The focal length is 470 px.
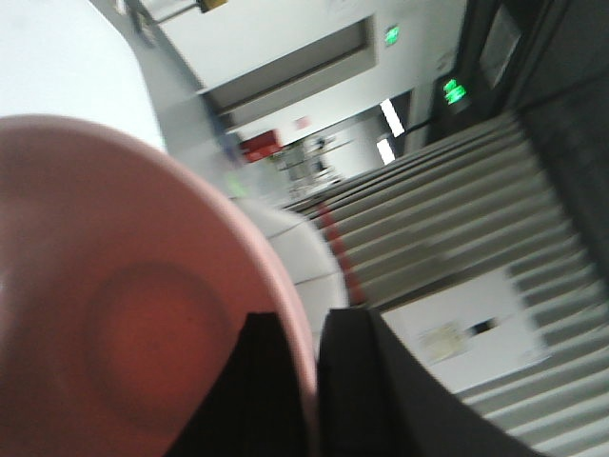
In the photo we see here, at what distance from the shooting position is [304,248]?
1.157 meters

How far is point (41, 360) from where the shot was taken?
14.6 cm

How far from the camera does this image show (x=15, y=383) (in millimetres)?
141

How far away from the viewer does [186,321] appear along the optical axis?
14.6cm

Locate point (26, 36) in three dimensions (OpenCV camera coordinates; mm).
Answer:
(-287, -188, 492)

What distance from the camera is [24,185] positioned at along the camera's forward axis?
0.397ft

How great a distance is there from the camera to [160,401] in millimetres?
146

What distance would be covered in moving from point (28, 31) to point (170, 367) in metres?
0.498

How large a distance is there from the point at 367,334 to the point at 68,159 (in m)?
0.082

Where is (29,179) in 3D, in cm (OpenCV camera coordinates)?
(-6.9, -1.0, 12.0)

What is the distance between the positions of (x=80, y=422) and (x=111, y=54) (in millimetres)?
693

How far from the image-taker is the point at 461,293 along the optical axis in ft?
9.400

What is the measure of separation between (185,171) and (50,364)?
0.095 m

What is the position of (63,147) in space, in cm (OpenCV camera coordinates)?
(-5.5, -1.6, 10.8)

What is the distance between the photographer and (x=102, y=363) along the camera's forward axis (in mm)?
150

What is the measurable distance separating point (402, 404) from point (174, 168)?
0.197 ft

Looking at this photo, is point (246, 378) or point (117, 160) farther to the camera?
point (117, 160)

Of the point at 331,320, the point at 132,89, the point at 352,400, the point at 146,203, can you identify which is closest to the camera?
the point at 352,400

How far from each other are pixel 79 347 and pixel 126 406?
24mm

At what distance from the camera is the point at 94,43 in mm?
675

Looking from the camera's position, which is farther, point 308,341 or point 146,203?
point 146,203

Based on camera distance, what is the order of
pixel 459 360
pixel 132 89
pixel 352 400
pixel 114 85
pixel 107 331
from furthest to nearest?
pixel 459 360
pixel 132 89
pixel 114 85
pixel 107 331
pixel 352 400

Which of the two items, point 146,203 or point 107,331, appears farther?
point 107,331
